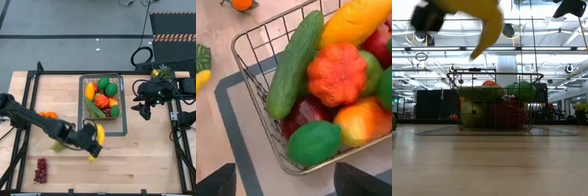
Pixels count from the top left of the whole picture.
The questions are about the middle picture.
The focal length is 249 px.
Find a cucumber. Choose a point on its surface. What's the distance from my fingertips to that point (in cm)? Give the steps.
Where the fingertips would meet: pixel (284, 172), depth ~ 10.9 cm
Cucumber: pixel (294, 53), depth ~ 33.2 cm
Ahead = object depth - fingertip depth = 33.2 - 10.9 = 22.3 cm
Right of the fingertips ~ 3.5 cm
Down from the fingertips ~ -12.1 cm
Total distance = sqrt(ahead**2 + right**2 + down**2) = sqrt(22.3**2 + 3.5**2 + (-12.1)**2) = 25.6 cm
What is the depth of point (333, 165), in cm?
37.3
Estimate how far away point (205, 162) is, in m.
0.424
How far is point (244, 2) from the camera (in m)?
0.494
